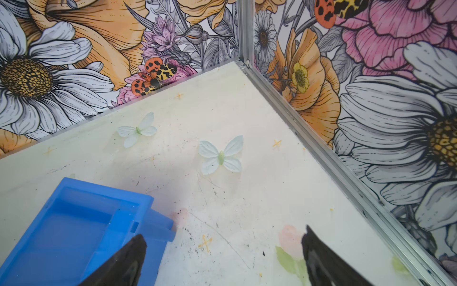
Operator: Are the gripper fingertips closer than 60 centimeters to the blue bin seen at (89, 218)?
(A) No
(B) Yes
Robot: (B) Yes
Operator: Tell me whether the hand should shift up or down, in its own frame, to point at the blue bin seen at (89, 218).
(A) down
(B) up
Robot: (A) down
